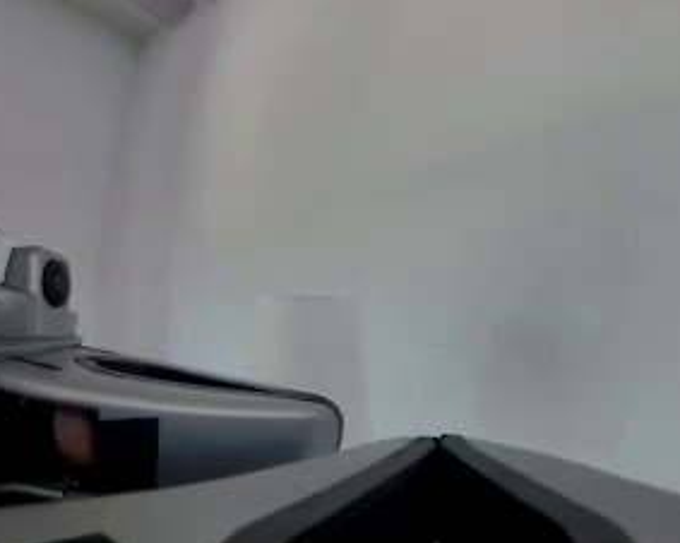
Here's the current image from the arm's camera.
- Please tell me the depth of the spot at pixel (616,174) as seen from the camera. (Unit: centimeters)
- 44.4cm
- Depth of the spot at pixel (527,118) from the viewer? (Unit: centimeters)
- 52.8cm
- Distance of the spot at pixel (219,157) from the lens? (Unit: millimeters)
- 954mm
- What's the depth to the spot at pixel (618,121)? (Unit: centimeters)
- 44.1cm
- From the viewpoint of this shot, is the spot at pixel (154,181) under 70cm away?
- no
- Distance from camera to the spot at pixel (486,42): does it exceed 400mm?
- yes
